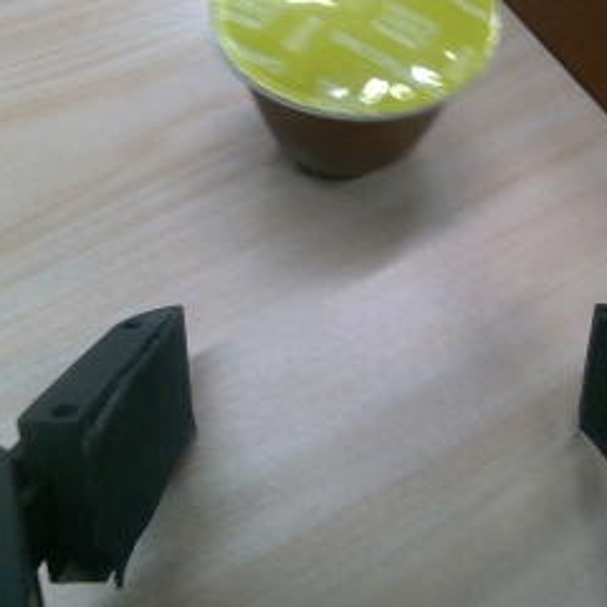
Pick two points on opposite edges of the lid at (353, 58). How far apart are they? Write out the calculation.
Real span ≈ 4.2 cm
Edges: (228, 58), (489, 58)
Apparent span = 489 - 228 = 261 px
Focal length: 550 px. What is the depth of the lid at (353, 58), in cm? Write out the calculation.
Distance = focal length × real span / apparent span = 550 × 4.2 / 261 = 8.9 cm
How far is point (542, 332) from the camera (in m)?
0.12
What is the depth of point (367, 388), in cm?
11.6
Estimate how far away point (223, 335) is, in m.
0.12
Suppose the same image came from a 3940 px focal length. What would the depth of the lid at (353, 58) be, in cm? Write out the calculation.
Distance = focal length × real span / apparent span = 3940 × 4.2 / 261 = 63.4 cm
